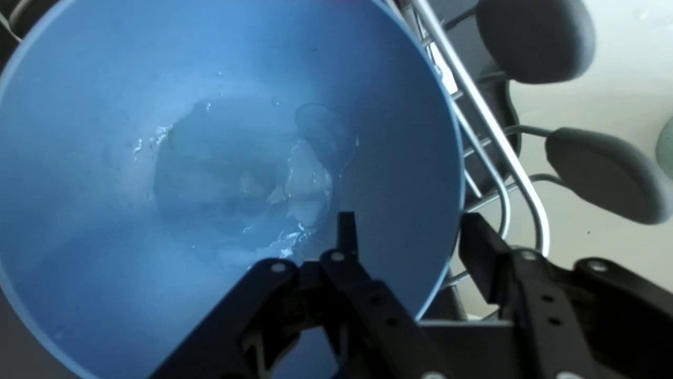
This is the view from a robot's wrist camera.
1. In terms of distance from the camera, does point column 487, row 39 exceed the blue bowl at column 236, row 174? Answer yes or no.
No
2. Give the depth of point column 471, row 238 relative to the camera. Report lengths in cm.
Around 15.3cm
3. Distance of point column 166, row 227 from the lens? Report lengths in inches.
Around 7.6in
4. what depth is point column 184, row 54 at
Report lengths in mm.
Around 154mm
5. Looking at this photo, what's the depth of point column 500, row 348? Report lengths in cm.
Around 8.8cm
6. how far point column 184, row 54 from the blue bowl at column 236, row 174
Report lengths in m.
Around 0.065m
